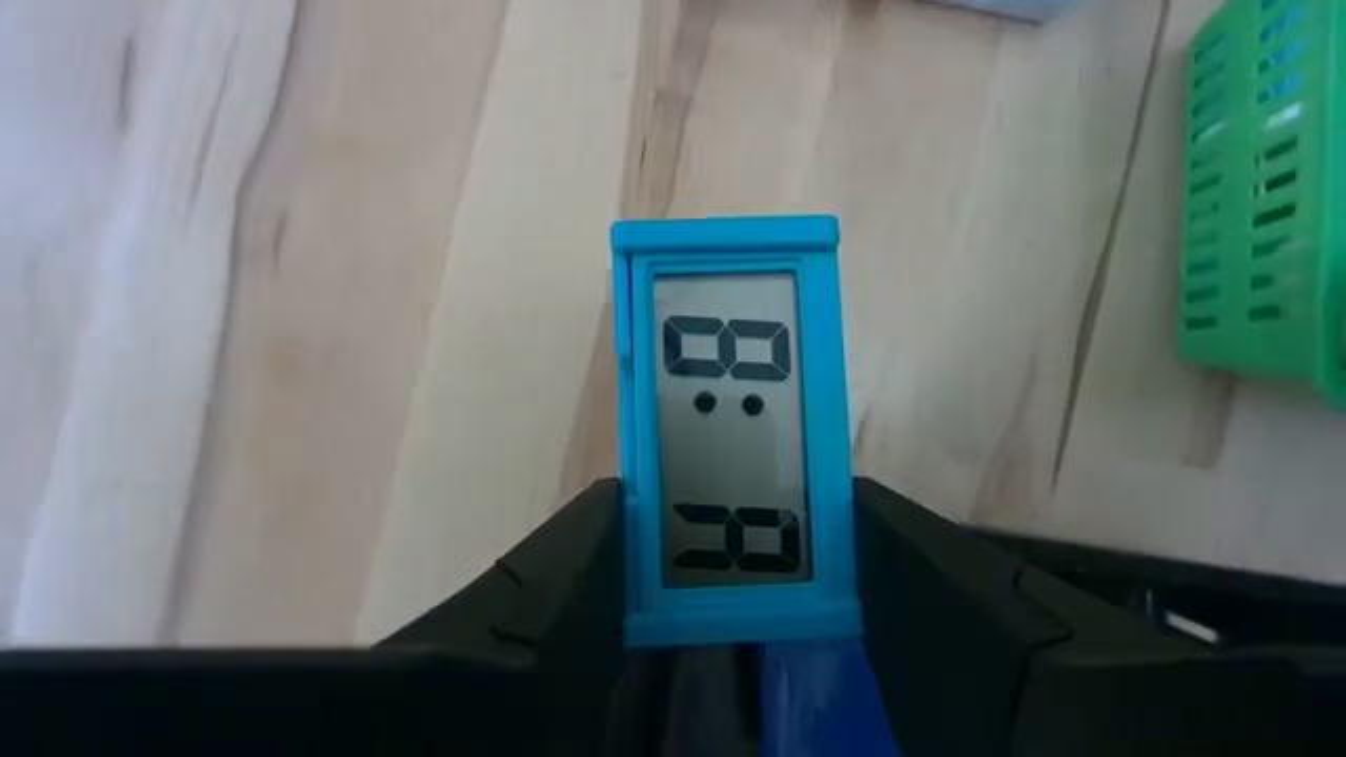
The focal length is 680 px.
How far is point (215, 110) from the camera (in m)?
0.177
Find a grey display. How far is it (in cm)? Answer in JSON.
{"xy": [726, 316], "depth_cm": 9.6}
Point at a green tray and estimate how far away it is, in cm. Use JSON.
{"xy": [1265, 255], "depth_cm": 15.1}
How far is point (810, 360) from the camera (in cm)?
9.5
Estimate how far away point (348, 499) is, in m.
0.178
